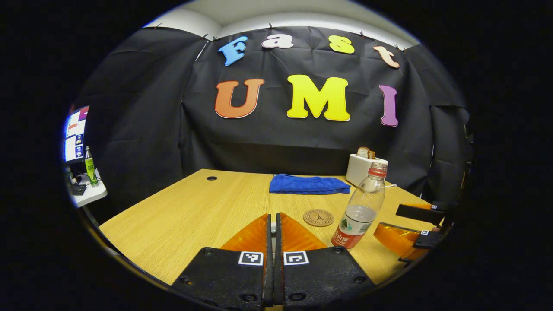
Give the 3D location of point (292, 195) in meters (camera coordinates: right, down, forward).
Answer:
(0.062, 0.153, 0.486)

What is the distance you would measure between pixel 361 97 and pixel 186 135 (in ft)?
3.580

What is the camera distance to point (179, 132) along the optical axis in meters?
0.737

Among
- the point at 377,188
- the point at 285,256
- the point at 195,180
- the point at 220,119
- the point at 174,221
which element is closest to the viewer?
the point at 285,256

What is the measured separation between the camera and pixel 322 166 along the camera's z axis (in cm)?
69.4

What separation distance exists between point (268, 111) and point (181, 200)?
24.32 inches

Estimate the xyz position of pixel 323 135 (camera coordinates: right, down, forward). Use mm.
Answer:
(242, -133, 658)

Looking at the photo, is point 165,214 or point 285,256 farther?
point 165,214

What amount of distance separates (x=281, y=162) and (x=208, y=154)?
0.453 meters

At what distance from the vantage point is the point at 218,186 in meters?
0.523

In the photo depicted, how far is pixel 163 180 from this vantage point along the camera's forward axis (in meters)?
0.645

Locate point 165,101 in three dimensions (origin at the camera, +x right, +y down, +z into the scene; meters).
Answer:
(-0.686, -0.411, 0.581)

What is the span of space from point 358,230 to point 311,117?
2.040 ft

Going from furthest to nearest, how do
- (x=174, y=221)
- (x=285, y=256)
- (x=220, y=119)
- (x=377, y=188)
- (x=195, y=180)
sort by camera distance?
(x=220, y=119) > (x=195, y=180) > (x=174, y=221) > (x=377, y=188) > (x=285, y=256)

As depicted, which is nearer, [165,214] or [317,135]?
[165,214]

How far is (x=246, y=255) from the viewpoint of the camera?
0.215 ft

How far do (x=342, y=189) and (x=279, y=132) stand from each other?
17.01 inches

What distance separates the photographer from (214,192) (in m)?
0.461

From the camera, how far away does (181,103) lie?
702 millimetres

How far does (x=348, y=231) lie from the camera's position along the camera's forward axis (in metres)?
0.170

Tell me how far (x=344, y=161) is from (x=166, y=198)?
0.826 metres

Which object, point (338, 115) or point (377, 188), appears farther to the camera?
point (338, 115)

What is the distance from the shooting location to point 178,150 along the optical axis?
29.61 inches
